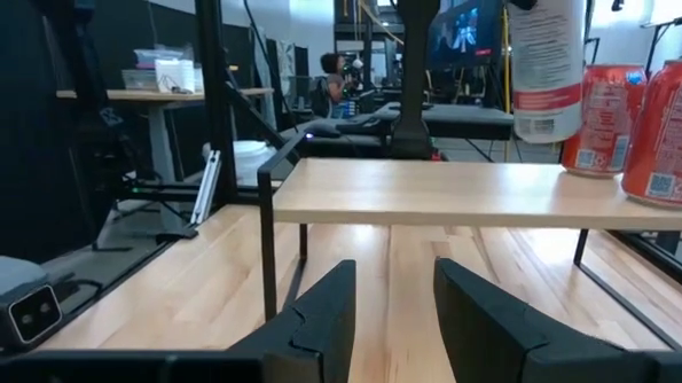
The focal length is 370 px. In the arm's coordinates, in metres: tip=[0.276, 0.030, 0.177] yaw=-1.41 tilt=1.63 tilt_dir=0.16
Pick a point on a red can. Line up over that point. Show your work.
Red can: at (681, 137)
Where the gripper would land: below the picture
Offset right in the picture ≈ 0.242 m
Offset up in the picture ≈ 0.199 m
Picture right, in the arm's axes = (cos(yaw), sin(yaw)) = (cos(-1.41), sin(-1.41)) = (0.160, -0.987)
Picture up, in the arm's axes = (-sin(yaw), cos(yaw)) = (0.987, 0.160)
Move = offset right × picture right + offset up × picture up = 0.242 × (0.160, -0.987) + 0.199 × (0.987, 0.160) = (0.235, -0.207) m
Goal = tip + move = (0.276, 0.030) + (0.235, -0.207) = (0.511, -0.177) m
Distance to move = √(0.235² + (-0.207)²) = 0.313 m
Lined up already (within 0.02 m)? 0.313 ≥ 0.02, so no
